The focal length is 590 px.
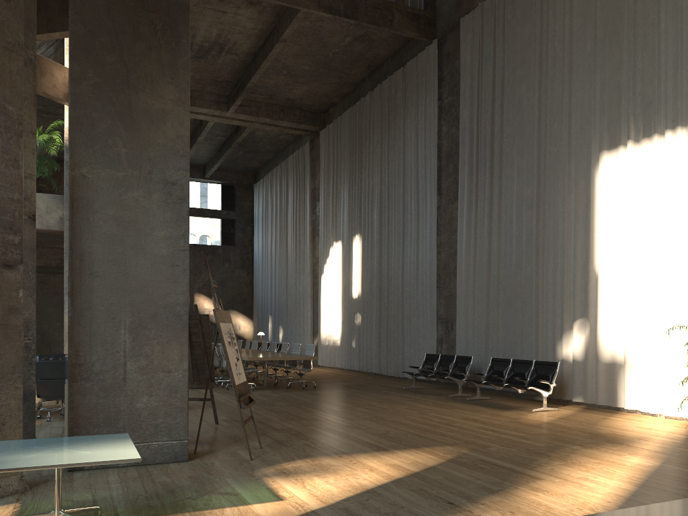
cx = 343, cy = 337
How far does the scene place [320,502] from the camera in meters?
4.55

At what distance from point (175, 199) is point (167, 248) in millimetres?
494

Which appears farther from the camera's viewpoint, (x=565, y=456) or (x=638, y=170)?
(x=638, y=170)

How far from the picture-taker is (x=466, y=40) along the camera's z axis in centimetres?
1365

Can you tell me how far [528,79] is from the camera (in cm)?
1180

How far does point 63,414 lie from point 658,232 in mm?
9618

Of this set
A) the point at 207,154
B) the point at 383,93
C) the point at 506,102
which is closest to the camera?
the point at 506,102

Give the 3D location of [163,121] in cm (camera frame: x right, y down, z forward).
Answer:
(-176, -212, 577)

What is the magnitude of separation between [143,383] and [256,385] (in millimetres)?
8485

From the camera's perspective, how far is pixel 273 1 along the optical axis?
13351 millimetres

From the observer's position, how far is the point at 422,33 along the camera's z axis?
49.1ft

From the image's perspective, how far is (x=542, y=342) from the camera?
1143 centimetres

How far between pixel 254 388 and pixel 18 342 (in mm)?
8835

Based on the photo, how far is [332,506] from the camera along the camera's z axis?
4443 millimetres

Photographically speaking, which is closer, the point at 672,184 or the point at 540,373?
the point at 672,184

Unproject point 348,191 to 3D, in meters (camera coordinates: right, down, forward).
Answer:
(0.14, -4.81, 19.38)

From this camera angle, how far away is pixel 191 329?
7.97 meters

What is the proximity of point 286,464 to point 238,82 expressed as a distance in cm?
1646

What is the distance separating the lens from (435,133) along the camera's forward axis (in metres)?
14.9

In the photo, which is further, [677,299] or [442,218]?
[442,218]

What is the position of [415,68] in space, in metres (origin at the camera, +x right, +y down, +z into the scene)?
(1.90, -7.17, 15.71)

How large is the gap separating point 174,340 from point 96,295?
2.70ft

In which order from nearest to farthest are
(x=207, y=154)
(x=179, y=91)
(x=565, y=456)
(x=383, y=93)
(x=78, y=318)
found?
(x=78, y=318) → (x=179, y=91) → (x=565, y=456) → (x=383, y=93) → (x=207, y=154)
